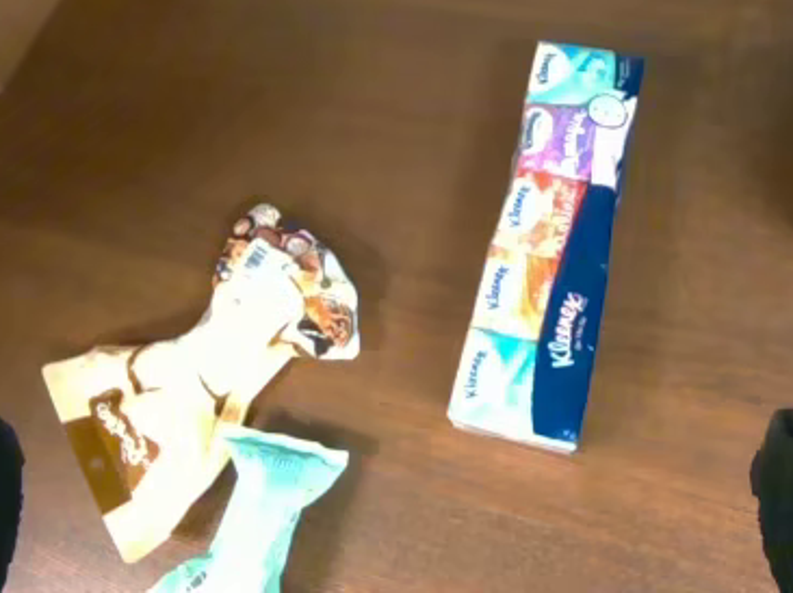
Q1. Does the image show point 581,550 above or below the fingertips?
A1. Point 581,550 appears below the fingertips in the image.

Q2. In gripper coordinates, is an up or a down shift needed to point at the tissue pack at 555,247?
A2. Shift down.

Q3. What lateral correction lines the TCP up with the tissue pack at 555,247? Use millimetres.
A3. It's 85 millimetres to the right.

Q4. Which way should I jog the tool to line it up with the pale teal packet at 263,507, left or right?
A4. Looks like left.

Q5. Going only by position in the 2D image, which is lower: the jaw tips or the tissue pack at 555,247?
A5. The jaw tips are lower in the 2D image.

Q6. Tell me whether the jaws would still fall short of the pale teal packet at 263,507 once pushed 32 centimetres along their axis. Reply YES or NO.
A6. NO.

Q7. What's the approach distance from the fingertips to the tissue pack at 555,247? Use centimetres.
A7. 30 centimetres ahead.

